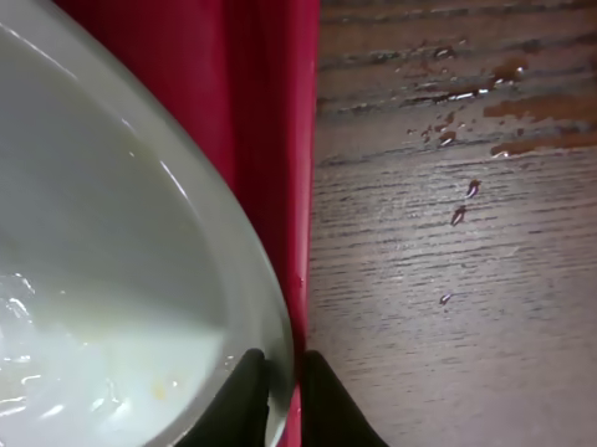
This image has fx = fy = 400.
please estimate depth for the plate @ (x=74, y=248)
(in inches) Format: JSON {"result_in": 3.5}
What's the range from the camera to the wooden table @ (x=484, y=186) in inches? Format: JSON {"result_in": 3.9}
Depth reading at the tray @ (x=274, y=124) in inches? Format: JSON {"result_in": 3.2}
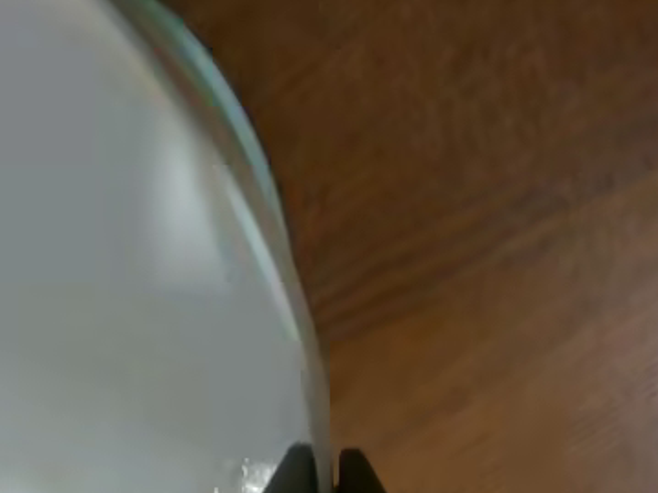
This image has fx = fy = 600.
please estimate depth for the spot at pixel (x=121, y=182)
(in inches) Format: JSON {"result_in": 5.6}
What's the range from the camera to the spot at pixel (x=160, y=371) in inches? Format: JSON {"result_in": 5.8}
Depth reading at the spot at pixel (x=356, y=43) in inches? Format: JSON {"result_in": 5.6}
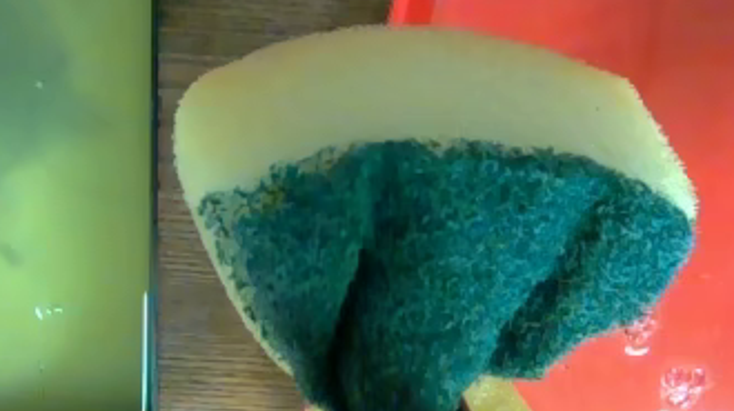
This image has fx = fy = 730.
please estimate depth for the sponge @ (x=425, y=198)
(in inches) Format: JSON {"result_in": 2.7}
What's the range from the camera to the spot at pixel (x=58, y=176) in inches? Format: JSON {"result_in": 7.9}
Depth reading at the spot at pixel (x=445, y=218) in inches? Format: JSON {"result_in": 2.7}
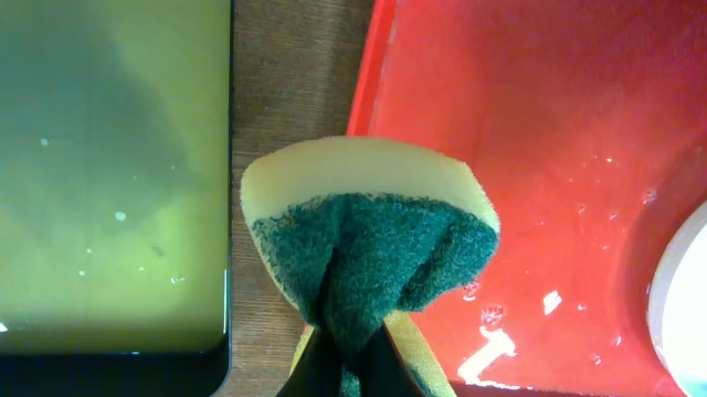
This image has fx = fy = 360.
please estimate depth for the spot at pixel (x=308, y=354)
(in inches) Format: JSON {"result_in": 2.7}
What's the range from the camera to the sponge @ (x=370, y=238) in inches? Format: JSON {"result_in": 2.7}
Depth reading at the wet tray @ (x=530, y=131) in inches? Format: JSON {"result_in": 8.6}
